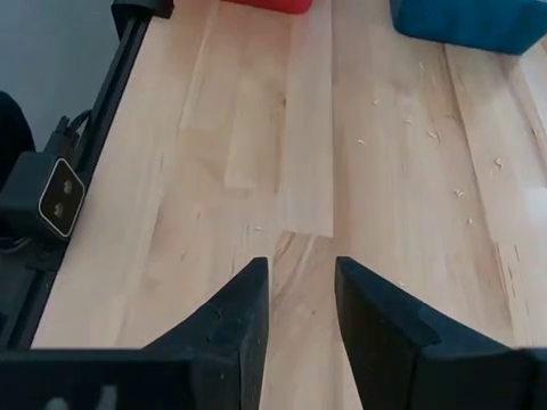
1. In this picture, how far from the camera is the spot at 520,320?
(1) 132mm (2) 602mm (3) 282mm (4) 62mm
(3)
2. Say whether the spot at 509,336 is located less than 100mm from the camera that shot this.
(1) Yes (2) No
(2)
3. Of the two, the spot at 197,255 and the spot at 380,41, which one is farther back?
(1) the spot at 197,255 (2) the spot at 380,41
(2)
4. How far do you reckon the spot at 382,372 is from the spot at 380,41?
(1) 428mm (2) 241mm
(1)
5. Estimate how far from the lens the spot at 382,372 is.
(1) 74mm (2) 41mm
(1)
